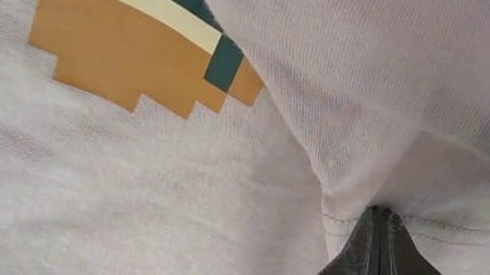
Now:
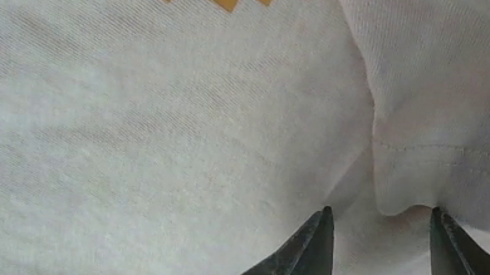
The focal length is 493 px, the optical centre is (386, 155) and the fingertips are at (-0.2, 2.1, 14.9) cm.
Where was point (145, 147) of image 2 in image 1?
[117, 233]
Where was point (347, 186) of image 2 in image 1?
[304, 254]
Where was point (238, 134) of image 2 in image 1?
[201, 218]
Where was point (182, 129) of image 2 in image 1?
[151, 216]
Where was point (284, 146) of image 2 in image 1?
[243, 226]
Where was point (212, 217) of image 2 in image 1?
out of view
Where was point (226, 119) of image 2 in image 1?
[189, 206]
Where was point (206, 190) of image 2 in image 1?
[176, 267]
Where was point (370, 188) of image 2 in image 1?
[324, 254]
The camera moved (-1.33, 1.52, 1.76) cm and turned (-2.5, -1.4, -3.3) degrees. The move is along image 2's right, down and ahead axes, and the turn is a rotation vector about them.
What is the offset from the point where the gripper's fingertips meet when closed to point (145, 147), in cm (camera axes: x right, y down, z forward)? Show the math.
In image 1: (117, 233)
Lens distortion: small
Corrected for the turn = (117, 233) rotated by (2.5, 1.4, 3.3) degrees = (130, 195)
Disparity in y = 195 - 147 = 48 px
Pixels from centre = 195 - 155 = 40 px
Depth = (focal length · move down - pixels from centre · move ahead) / disparity = (493 · 1.52 - 40 · 1.76) / 48 = (749.36 - 70.4) / 48 = 678.96 / 48 = 14.1 cm
Right of the camera = (x - centre x) · depth / focal length = (145 - 386) · 14.1 / 493 = -6.9 cm
Down from the camera = (y - centre y) · depth / focal length = (147 - 155) · 14.1 / 493 = -0.2 cm
From the fingertips = (right, down, depth) - fingertips = (-6.9, -0.2, 14.1) - (-0.2, 2.1, 14.9) = (-6.7, -2.3, -0.8) cm
Would closing now pinch that exact spot? no
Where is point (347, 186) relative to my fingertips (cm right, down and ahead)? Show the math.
In image 1: (304, 254)
Lens distortion: small
Corrected for the turn = (304, 254) rotated by (2.5, 1.4, 3.3) degrees = (312, 227)
Disparity in y = 227 - 186 = 41 px
Pixels from centre = 227 - 155 = 72 px
Depth = (focal length · move down - pixels from centre · move ahead) / disparity = (493 · 1.52 - 72 · 1.76) / 41 = (749.36 - 126.72) / 41 = 622.64 / 41 = 15.2 cm
Right of the camera = (x - centre x) · depth / focal length = (347 - 386) · 15.2 / 493 = -1.2 cm
Down from the camera = (y - centre y) · depth / focal length = (186 - 155) · 15.2 / 493 = 1.0 cm
From the fingertips = (right, down, depth) - fingertips = (-1.2, 1.0, 15.2) - (-0.2, 2.1, 14.9) = (-1.0, -1.1, 0.3) cm
Would closing now pinch that exact spot? maybe
